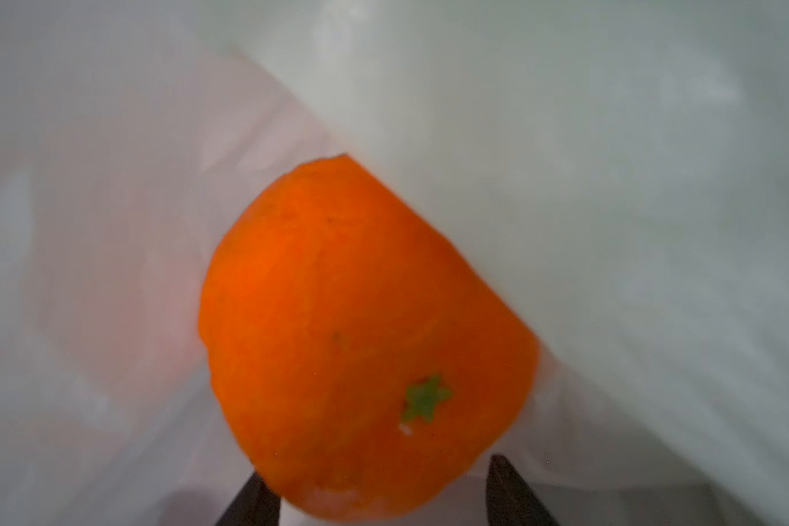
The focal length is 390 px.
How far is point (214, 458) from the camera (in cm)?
14.7
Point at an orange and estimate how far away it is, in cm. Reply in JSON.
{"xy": [374, 360], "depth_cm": 7.9}
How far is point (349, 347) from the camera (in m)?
0.078
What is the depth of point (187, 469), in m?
0.151
